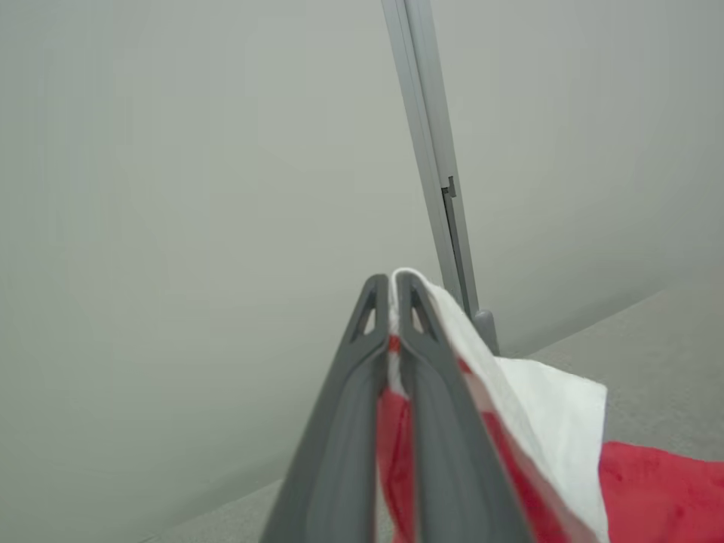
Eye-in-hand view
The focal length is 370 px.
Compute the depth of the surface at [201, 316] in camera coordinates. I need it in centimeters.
Looks like 54.1 cm.

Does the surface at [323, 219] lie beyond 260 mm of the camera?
yes

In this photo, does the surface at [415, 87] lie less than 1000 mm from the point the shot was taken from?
yes

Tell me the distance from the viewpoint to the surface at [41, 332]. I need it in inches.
Around 19.9 in.

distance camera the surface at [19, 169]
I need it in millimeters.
435 mm.

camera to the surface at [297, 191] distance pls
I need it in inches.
Estimated at 19.9 in.

